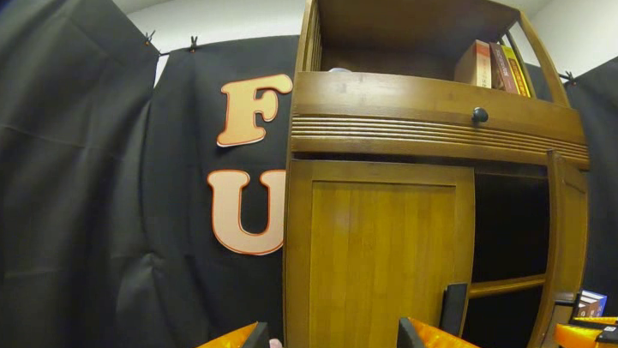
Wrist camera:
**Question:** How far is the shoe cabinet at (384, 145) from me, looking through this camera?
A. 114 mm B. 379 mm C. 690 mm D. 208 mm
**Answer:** B

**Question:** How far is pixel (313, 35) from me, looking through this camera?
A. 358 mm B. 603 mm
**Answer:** B

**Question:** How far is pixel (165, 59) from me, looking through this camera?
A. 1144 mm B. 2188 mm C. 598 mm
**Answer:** A

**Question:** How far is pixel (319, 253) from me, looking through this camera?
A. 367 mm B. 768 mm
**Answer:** A

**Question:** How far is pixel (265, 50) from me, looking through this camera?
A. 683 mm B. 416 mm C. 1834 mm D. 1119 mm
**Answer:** D

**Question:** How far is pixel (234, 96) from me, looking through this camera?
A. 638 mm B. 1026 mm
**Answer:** B

